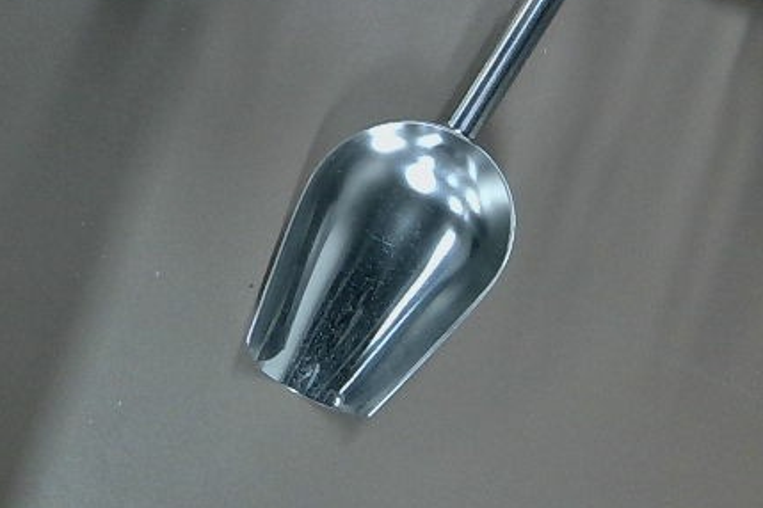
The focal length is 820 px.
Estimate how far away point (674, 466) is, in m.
0.419
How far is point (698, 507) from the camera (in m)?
0.420
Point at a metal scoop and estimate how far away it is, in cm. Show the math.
Location: (397, 240)
Opposite edges: (374, 127), (511, 240)
Size in pixels = √((511 − 374)² + (240 − 127)²) = 178 px
Actual size ≈ 8.1 cm
Distance from the camera = focal length × actual size ÷ size in pixels = 820 × 8.1 ÷ 178 = 37.3 cm
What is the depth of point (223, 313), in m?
0.401
